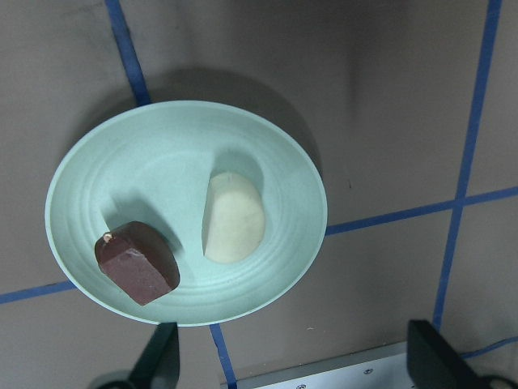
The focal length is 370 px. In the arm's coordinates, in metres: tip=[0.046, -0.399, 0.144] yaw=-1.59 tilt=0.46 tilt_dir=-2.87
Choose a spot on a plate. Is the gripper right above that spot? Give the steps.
Plate: pixel (144, 166)
Going straight down, the gripper lands at: (255, 196)
Offset right in the image ≈ -0.074 m
Offset up in the image ≈ 0.015 m
Image right, in the arm's axes = (cos(yaw), sin(yaw)) = (cos(-1.59), sin(-1.59)) = (-0.019, -1.000)
Image up, in the arm's axes = (-sin(yaw), cos(yaw)) = (1.000, -0.019)
Move = offset right × image right + offset up × image up = -0.074 × (-0.019, -1.000) + 0.015 × (1.000, -0.019) = (0.016, 0.074) m
Target = tip + move = (0.046, -0.399) + (0.016, 0.074) = (0.062, -0.325) m
Length of the move = √(0.016² + 0.074²) = 0.076 m
Lined up (within 0.02 m)? 0.076 ≥ 0.02, so no
